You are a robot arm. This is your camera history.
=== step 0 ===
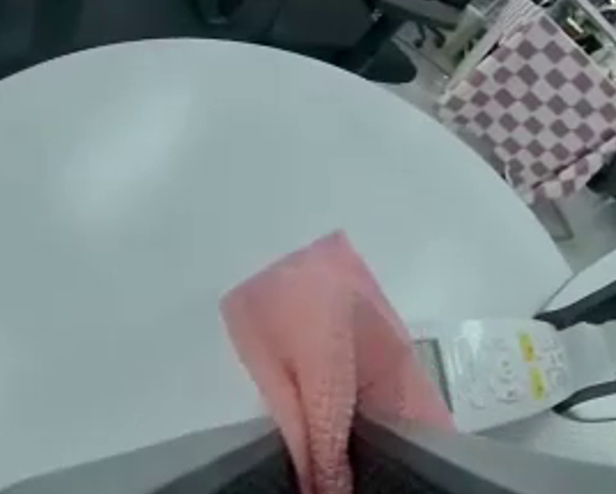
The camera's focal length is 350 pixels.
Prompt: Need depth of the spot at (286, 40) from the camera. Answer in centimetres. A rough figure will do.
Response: 68 cm

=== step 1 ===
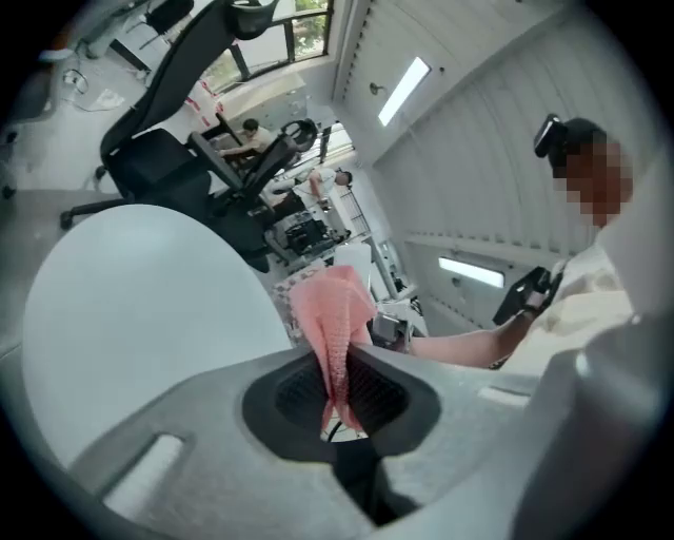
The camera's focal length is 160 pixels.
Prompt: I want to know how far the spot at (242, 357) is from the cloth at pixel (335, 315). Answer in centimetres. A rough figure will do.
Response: 25 cm

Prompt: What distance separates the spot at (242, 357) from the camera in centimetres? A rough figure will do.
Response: 23 cm

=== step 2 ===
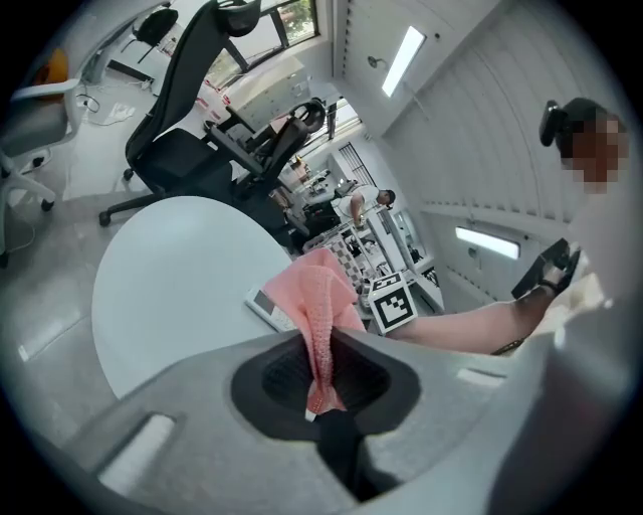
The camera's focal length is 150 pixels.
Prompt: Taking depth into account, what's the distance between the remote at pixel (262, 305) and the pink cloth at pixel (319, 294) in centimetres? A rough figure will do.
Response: 21 cm

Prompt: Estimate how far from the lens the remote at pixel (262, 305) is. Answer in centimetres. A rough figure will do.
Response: 27 cm

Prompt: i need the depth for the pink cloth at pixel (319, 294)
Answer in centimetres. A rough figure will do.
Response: 10 cm

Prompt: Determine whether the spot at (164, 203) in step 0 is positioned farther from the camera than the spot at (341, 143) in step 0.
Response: No

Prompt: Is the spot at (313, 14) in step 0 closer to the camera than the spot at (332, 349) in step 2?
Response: No

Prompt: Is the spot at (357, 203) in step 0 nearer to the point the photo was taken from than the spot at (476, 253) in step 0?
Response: Yes

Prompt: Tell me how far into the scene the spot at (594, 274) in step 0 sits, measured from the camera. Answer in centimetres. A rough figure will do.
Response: 17 cm

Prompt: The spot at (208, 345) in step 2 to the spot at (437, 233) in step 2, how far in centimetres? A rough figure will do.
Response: 421 cm

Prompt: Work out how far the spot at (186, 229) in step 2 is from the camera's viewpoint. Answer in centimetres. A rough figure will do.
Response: 19 cm

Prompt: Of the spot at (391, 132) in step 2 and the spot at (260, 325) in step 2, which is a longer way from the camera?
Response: The spot at (391, 132) in step 2

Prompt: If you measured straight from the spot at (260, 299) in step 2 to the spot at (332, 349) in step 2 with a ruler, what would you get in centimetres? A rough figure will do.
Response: 22 cm

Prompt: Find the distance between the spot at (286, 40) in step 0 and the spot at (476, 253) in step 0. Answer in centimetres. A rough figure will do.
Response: 66 cm

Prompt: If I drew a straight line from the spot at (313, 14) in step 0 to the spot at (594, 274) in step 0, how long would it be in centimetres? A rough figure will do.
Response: 75 cm

